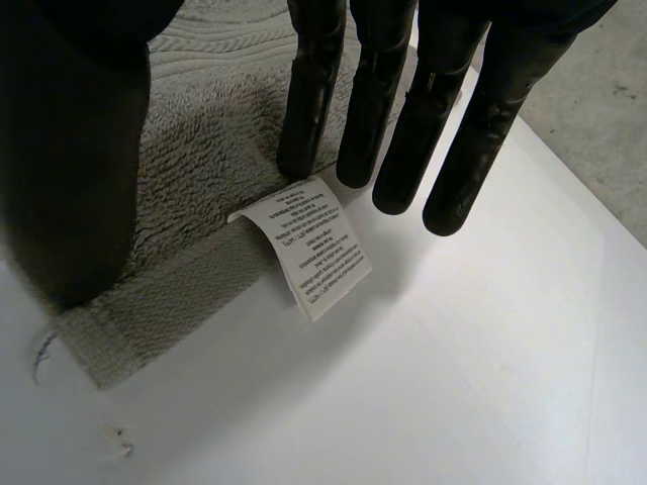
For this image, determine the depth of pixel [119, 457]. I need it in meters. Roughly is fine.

It's about 0.08 m away.

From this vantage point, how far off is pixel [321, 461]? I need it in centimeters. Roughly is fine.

About 10 cm.

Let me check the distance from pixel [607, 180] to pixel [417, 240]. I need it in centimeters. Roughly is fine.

approx 53 cm

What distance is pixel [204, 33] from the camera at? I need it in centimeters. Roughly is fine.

Roughly 16 cm.

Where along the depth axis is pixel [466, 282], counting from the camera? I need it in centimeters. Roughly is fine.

The depth is 19 cm.

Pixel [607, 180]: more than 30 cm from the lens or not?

Yep

